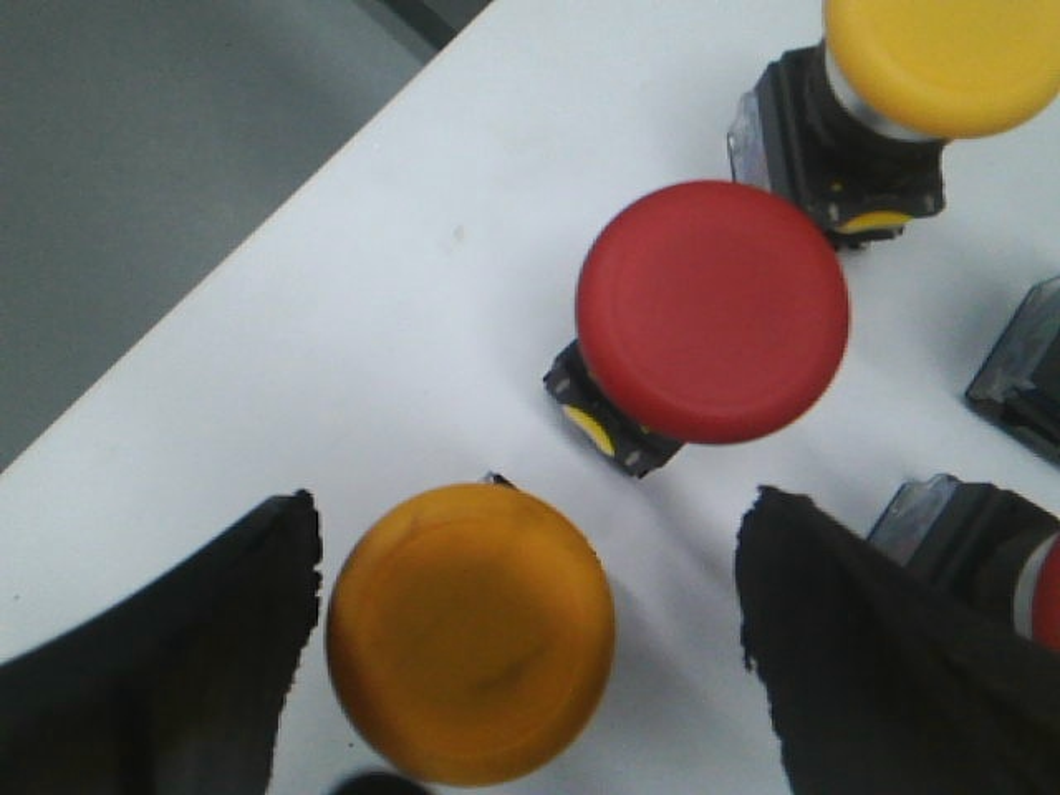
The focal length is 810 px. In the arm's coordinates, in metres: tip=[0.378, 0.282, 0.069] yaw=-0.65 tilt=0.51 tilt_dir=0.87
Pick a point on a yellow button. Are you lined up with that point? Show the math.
Yellow button: at (472, 613)
Going straight down, the gripper lands at: (528, 596)
Gap right in the image ~ -0.008 m
Gap up in the image ~ -0.001 m
Image right, in the arm's axes = (cos(yaw), sin(yaw)) = (cos(-0.65), sin(-0.65)) = (0.796, -0.605)
Image up, in the arm's axes = (-sin(yaw), cos(yaw)) = (0.605, 0.796)
Move = gap right * image right + gap up * image up = -0.008 * (0.796, -0.605) + (-0.001) * (0.605, 0.796) = (-0.007, 0.004) m
New position = tip + move = (0.378, 0.282) + (-0.007, 0.004) = (0.371, 0.286) m
Length of the move = sqrt((-0.007)**2 + 0.004**2) = 0.008 m
Lined up (within 0.02 m)? 0.008 < 0.02, so yes
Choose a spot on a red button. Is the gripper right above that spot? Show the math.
Red button: at (716, 313)
Going straight down, the gripper lands at: (528, 596)
Gap right in the image ~ 0.024 m
Gap up in the image ~ 0.040 m
Image right, in the arm's axes = (cos(yaw), sin(yaw)) = (cos(-0.65), sin(-0.65)) = (0.796, -0.605)
Image up, in the arm's axes = (-sin(yaw), cos(yaw)) = (0.605, 0.796)
Move = gap right * image right + gap up * image up = 0.024 * (0.796, -0.605) + 0.040 * (0.605, 0.796) = (0.043, 0.017) m
New position = tip + move = (0.378, 0.282) + (0.043, 0.017) = (0.421, 0.299) m
Length of the move = sqrt(0.043**2 + 0.017**2) = 0.046 m
Lined up (within 0.02 m)? 0.046 >= 0.02, so no
